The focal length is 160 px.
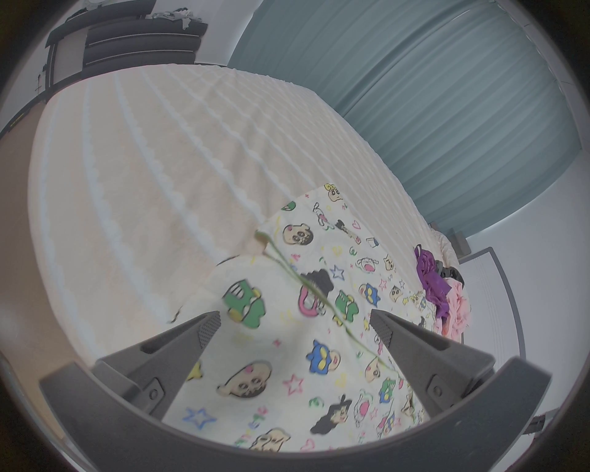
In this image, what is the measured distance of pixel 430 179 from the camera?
1.099 metres

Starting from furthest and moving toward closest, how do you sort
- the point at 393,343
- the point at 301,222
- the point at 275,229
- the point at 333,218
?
1. the point at 333,218
2. the point at 301,222
3. the point at 275,229
4. the point at 393,343

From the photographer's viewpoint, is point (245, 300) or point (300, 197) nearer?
point (245, 300)

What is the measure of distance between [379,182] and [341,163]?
0.290 m

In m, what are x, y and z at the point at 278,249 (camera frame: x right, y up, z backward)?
(-0.018, -0.015, -0.184)

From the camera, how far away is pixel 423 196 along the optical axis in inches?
47.50

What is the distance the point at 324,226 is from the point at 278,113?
0.387 metres

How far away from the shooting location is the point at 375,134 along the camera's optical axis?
1.129 m

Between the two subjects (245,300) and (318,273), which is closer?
(245,300)

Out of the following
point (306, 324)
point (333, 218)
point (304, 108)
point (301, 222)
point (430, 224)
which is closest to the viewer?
point (306, 324)

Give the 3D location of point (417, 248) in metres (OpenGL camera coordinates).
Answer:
(0.477, -0.049, -0.526)

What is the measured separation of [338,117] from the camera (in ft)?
2.796

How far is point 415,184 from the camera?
3.902ft

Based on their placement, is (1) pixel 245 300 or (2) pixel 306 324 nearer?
(1) pixel 245 300

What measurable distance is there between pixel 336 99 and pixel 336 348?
5.395 ft

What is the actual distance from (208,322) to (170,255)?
9.1 cm

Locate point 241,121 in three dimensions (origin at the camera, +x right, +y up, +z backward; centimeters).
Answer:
(-11.0, 24.0, -28.3)

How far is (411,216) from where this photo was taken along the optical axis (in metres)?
0.759

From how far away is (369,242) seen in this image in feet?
1.066

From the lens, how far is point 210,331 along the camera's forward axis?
8.1 cm

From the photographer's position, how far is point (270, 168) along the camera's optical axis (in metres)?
0.263

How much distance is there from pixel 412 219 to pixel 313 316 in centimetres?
85.4

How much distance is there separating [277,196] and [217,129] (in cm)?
16.8
